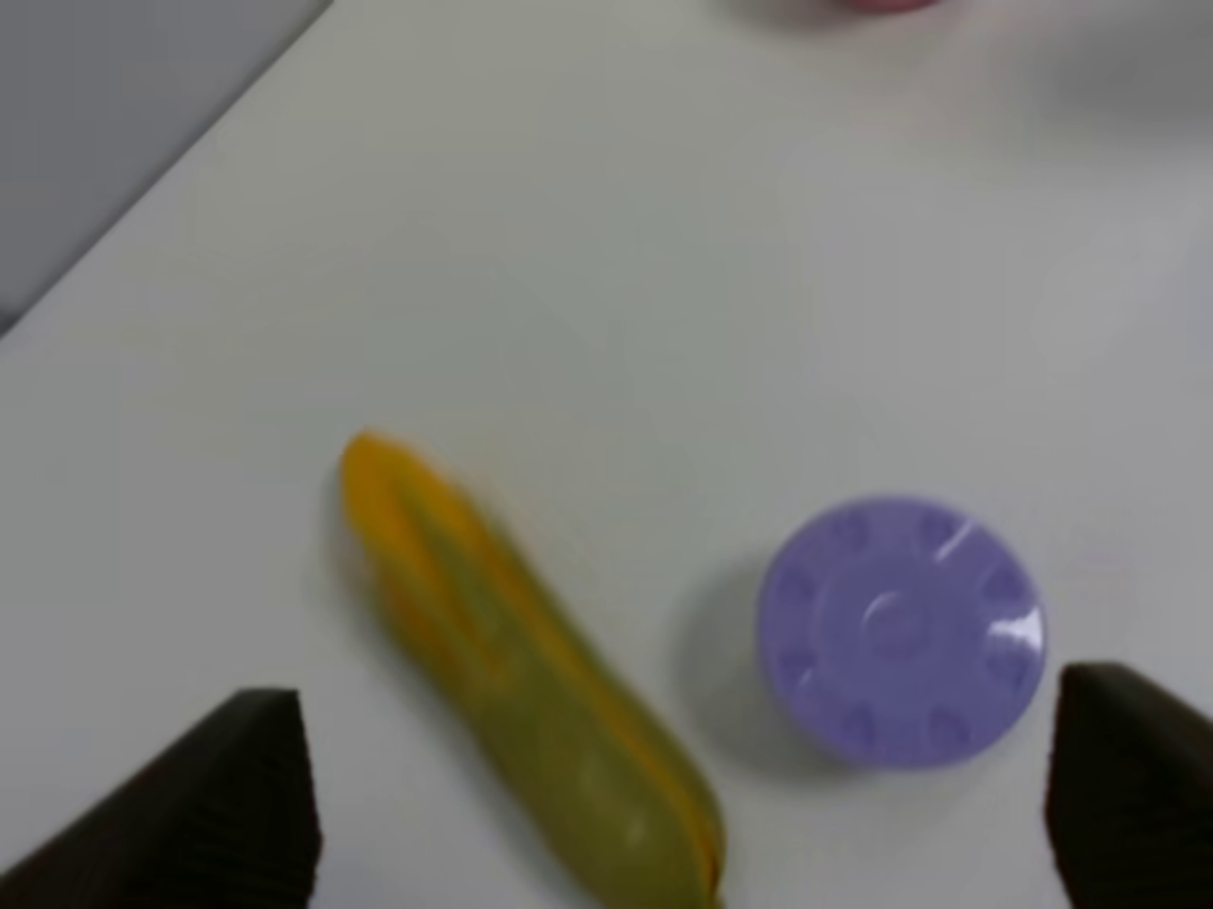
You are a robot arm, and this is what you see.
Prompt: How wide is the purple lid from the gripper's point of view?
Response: 68 millimeters

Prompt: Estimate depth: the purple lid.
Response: 284 millimeters

